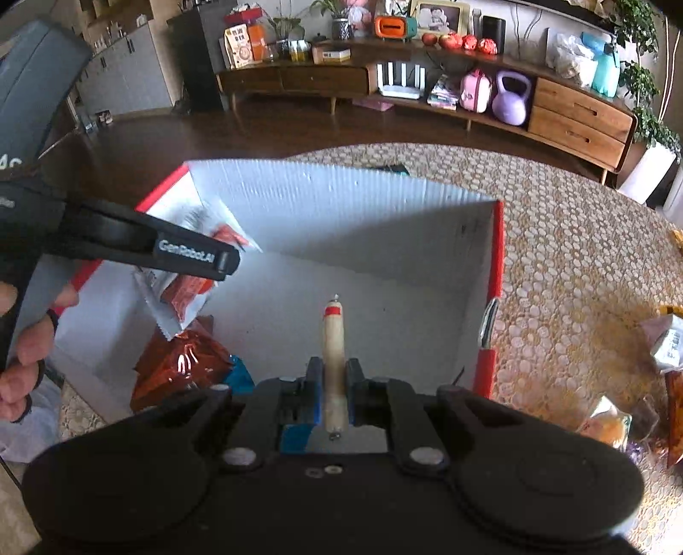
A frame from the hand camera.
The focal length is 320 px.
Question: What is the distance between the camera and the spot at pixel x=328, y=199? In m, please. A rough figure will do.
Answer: 0.25 m

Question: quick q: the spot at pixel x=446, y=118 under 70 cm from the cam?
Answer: no

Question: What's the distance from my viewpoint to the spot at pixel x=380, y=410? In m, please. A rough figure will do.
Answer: 0.09 m

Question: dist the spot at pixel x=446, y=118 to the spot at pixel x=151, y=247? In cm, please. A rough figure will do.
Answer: 189 cm

